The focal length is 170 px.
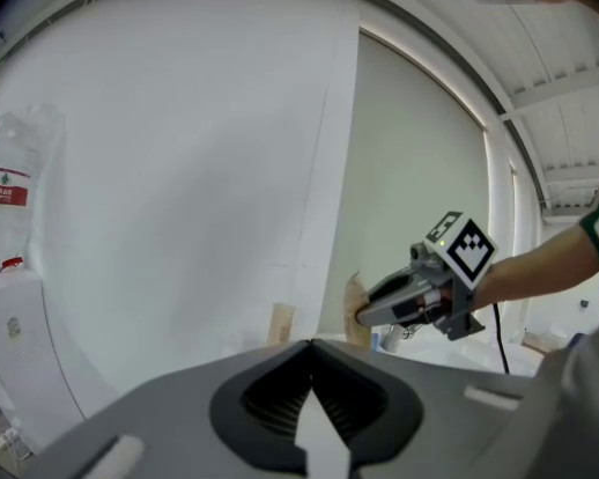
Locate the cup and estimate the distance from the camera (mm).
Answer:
(280, 323), 297 mm

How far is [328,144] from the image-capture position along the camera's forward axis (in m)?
0.475

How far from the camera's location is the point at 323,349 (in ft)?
0.287

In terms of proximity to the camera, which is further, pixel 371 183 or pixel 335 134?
pixel 371 183

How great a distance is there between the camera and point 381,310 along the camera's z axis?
18.9 cm

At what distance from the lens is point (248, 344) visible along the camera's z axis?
1.317 feet

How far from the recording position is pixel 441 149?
2.782 ft

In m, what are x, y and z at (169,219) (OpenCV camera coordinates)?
(-0.320, -0.056, 0.376)

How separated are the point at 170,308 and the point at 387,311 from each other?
48.4 cm

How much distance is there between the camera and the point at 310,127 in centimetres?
46.4

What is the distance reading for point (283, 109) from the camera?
1.471 ft

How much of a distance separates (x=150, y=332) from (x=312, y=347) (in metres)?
0.517

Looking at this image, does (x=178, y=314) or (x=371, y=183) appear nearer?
(x=178, y=314)

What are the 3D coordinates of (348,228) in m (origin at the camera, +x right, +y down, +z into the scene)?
(0.187, -0.044, 0.654)

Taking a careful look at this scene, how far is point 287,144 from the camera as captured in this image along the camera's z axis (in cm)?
44.8

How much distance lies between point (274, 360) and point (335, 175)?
19.08 inches

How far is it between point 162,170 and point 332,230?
477 mm

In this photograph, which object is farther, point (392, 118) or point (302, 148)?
point (392, 118)
